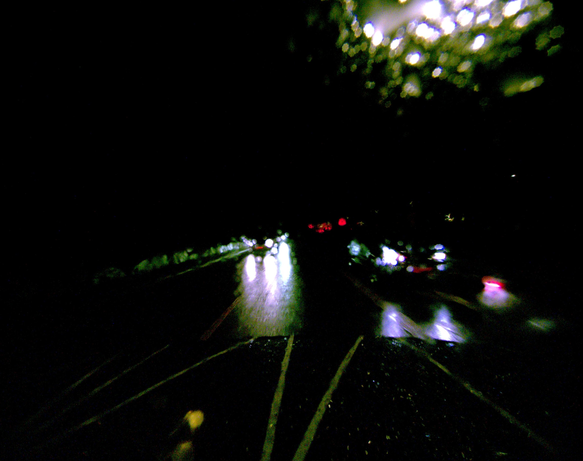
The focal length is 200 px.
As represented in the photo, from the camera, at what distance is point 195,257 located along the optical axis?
11.5 metres

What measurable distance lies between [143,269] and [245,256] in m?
7.46

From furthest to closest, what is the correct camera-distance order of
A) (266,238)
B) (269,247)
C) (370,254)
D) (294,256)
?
(266,238) → (269,247) → (294,256) → (370,254)

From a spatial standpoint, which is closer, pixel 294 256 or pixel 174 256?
pixel 174 256

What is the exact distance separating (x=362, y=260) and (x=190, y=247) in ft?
29.7

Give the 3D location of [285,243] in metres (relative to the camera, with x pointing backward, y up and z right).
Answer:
(-27.02, -1.45, -0.93)

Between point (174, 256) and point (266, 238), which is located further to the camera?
point (266, 238)

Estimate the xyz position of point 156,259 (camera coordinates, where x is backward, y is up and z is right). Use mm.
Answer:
(-8501, -1095, -5645)

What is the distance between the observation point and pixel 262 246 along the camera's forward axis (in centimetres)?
1517

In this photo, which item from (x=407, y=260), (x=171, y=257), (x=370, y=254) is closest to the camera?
(x=407, y=260)

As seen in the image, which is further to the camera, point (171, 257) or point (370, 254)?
point (171, 257)

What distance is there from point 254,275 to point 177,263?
4363mm

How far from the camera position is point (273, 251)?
52.5 feet

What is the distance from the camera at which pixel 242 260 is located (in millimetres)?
12696

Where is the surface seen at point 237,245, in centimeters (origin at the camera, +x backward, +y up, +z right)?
(-1936, -115, -521)

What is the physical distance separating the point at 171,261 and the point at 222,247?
20.1 feet

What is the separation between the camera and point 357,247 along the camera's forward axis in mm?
7425

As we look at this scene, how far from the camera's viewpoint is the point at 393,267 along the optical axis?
521cm

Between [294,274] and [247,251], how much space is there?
11.1m

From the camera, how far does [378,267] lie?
5.36 meters

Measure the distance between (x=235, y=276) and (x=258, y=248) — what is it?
22.9ft

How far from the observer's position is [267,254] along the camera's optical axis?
15.3 metres

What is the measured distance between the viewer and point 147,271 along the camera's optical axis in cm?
787
